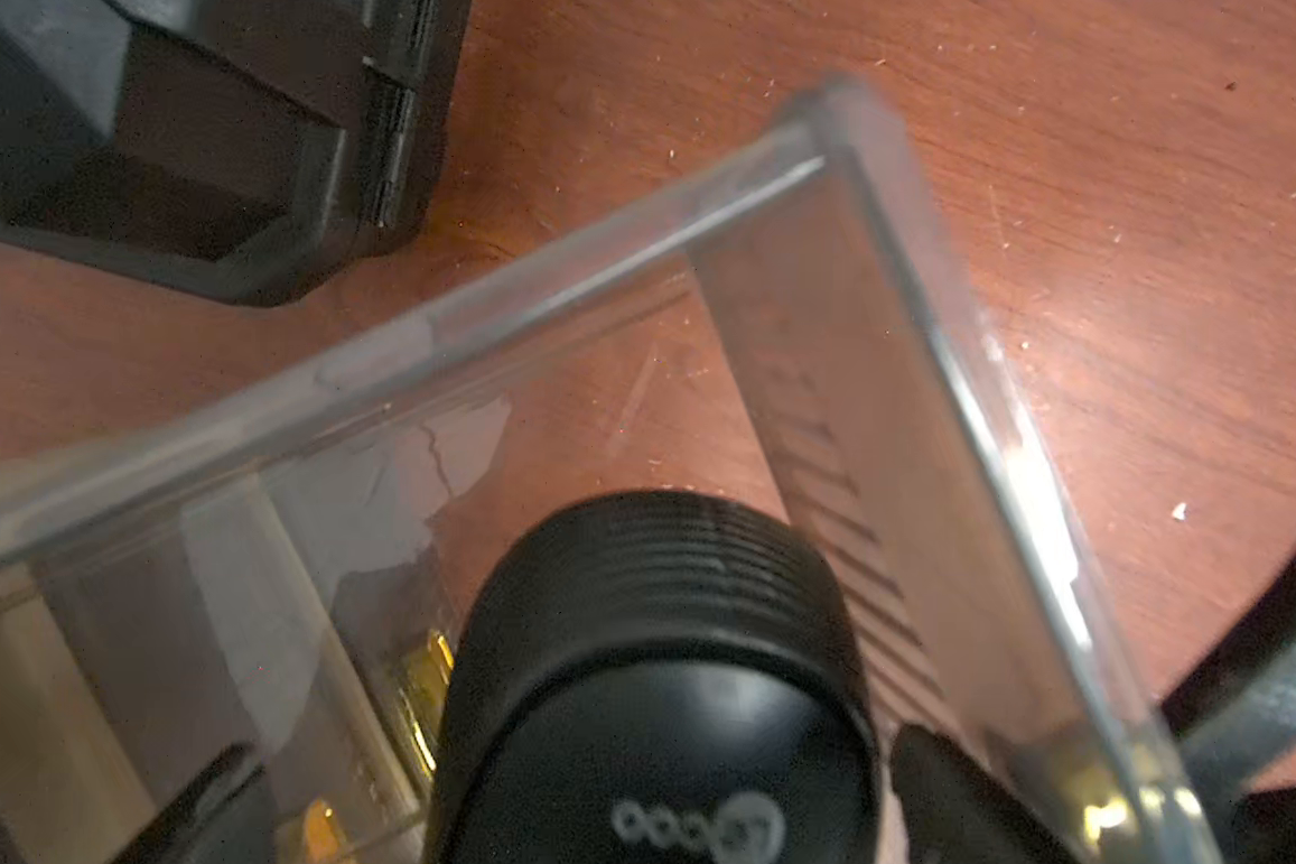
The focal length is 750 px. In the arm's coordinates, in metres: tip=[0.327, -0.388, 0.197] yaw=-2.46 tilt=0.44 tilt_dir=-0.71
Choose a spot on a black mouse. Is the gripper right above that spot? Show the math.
Black mouse: at (651, 832)
Where the gripper would land: (594, 765)
Gap right in the picture ≈ 0.007 m
Gap up in the picture ≈ -0.002 m
Picture right, in the arm's axes = (cos(yaw), sin(yaw)) = (cos(-2.46), sin(-2.46)) = (-0.777, -0.630)
Picture up, in the arm's axes = (-sin(yaw), cos(yaw)) = (0.630, -0.777)
Move = gap right * picture right + gap up * picture up = 0.007 * (-0.777, -0.630) + (-0.002) * (0.630, -0.777) = (-0.007, -0.003) m
New position = tip + move = (0.327, -0.388) + (-0.007, -0.003) = (0.320, -0.391) m
Distance to move = sqrt((-0.007)^2 + (-0.003)^2) = 0.008 m
Lined up (within 0.02 m)? 0.008 < 0.02, so yes
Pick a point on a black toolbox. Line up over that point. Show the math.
Black toolbox: at (121, 47)
Where the gripper would land: (594, 765)
Gap right in the picture ≈ -0.069 m
Gap up in the picture ≈ 0.089 m
Picture right, in the arm's axes = (cos(yaw), sin(yaw)) = (cos(-2.46), sin(-2.46)) = (-0.777, -0.630)
Picture up, in the arm's axes = (-sin(yaw), cos(yaw)) = (0.630, -0.777)
Move = gap right * picture right + gap up * picture up = -0.069 * (-0.777, -0.630) + 0.089 * (0.630, -0.777) = (0.110, -0.026) m
New position = tip + move = (0.327, -0.388) + (0.110, -0.026) = (0.437, -0.414) m
Distance to move = sqrt(0.110^2 + (-0.026)^2) = 0.113 m
Lined up before moving (within 0.02 m)? 0.113 >= 0.02, so no
